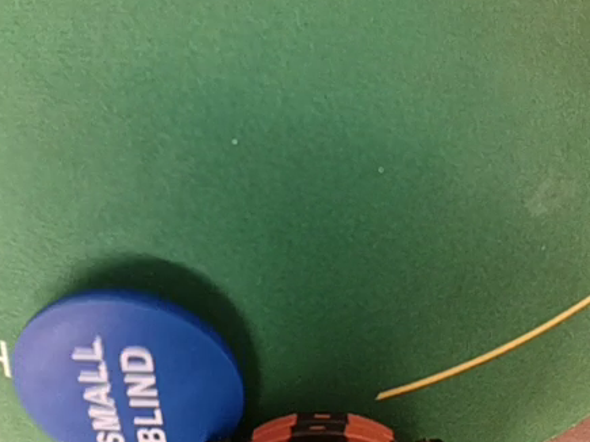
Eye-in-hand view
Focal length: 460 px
Q: Is the spot at (21, 317) nearer than 2.7 inches to the camera or not? Format: JSON
A: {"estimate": false}
Q: In this picture, how far from the camera is the spot at (49, 103) in inches? Format: JSON
A: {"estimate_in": 2.9}
Q: Which one is deeper in the image, the spot at (478, 418) or the spot at (120, 27)? Format: JSON
A: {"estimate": "spot at (478, 418)"}
Q: Camera distance of the spot at (52, 162) in inches? Format: JSON
A: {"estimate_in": 3.0}
